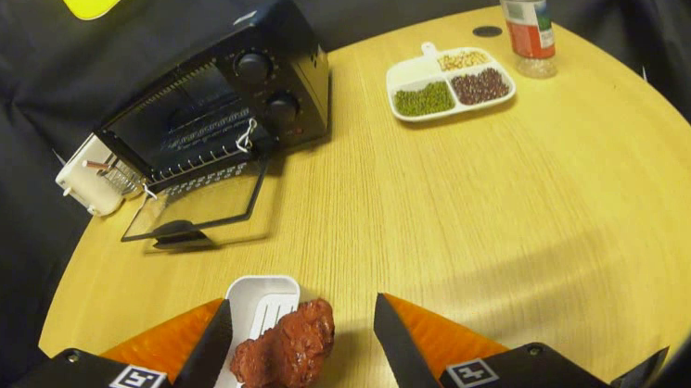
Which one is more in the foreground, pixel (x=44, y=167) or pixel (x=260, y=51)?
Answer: pixel (x=260, y=51)
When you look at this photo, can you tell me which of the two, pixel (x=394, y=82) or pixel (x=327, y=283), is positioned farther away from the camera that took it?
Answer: pixel (x=394, y=82)
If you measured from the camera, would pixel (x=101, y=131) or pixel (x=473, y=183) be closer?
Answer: pixel (x=473, y=183)
